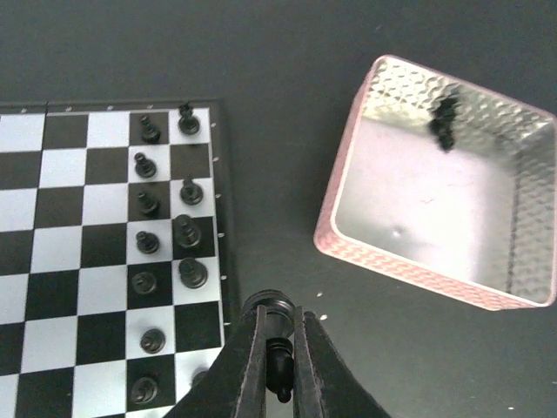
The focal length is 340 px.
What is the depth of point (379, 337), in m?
0.264
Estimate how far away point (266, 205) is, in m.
0.285
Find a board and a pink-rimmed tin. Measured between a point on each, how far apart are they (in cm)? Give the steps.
Board: pixel (87, 261), depth ≈ 23.9 cm
Pink-rimmed tin: pixel (409, 266), depth ≈ 24.1 cm
Offset in the image plane ≈ 22.8 cm
Depth offset = 24.1 − 23.9 = 0.2 cm
Total distance = √(offset in the image plane² + depth offset²) = √(22.8² + 0.2²) = 22.8 cm
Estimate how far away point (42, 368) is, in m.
0.216
